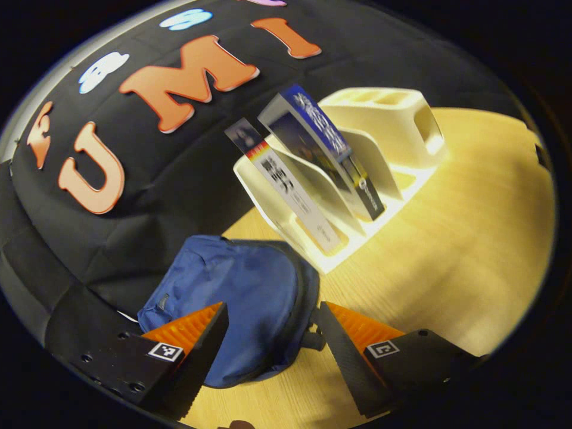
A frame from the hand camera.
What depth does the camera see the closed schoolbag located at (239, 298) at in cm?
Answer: 25.0
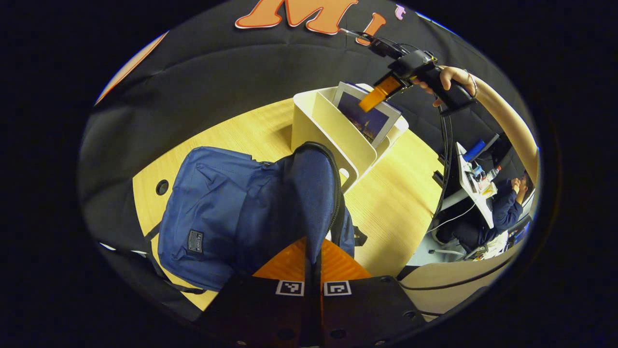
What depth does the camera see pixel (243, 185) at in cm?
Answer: 29.4
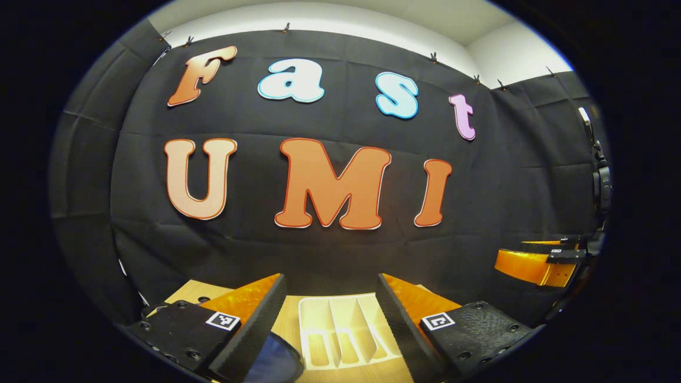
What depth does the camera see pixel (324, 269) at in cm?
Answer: 66.9
